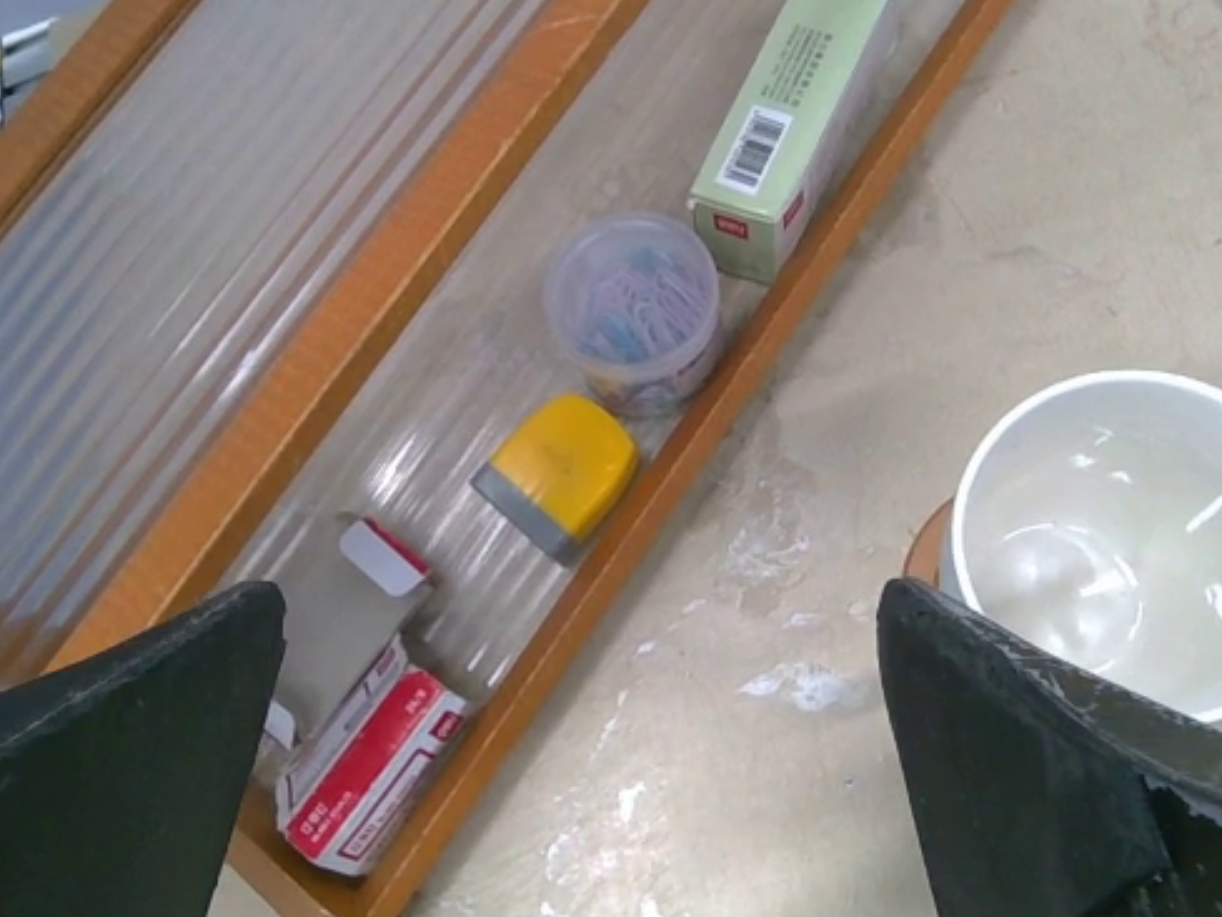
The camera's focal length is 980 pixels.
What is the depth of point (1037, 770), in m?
0.093
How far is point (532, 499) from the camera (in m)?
0.347
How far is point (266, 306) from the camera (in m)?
0.242
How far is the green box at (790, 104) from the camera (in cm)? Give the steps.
Actual size ≈ 3.7 cm
Opposite edges: (742, 82), (837, 127)
Apparent size = √((837 - 742)² + (127 - 82)²) = 105 px
Distance = focal length × actual size / apparent size = 980 × 3.7 / 105 = 34.5 cm
